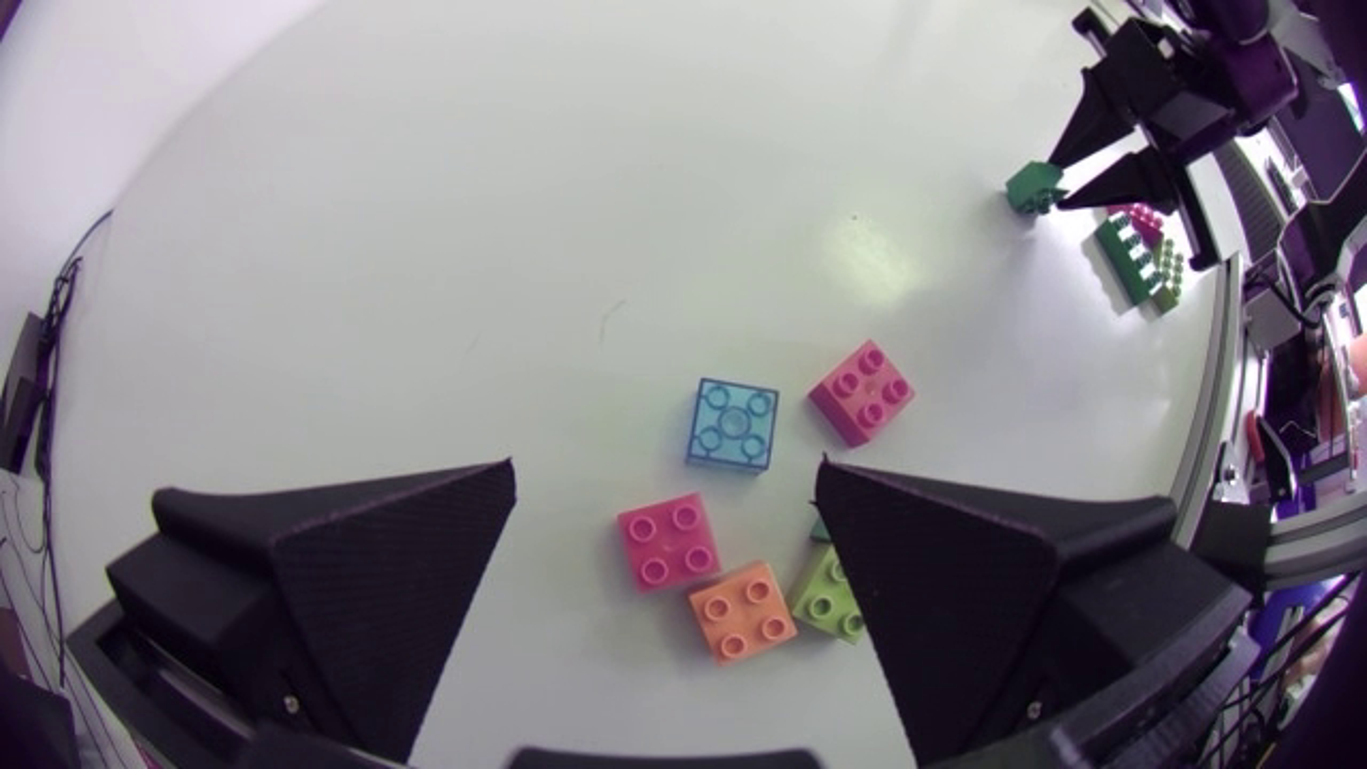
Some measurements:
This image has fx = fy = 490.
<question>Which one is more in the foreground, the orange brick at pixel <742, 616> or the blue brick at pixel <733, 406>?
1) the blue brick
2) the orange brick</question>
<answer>2</answer>
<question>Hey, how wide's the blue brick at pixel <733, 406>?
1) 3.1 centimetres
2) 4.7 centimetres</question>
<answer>1</answer>
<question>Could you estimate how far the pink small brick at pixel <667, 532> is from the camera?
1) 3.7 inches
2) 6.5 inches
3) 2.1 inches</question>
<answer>2</answer>
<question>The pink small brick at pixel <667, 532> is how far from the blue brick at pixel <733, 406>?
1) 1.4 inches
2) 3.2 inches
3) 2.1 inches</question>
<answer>3</answer>
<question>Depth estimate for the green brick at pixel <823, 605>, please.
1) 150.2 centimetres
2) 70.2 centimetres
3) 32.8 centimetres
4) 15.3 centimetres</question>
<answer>4</answer>
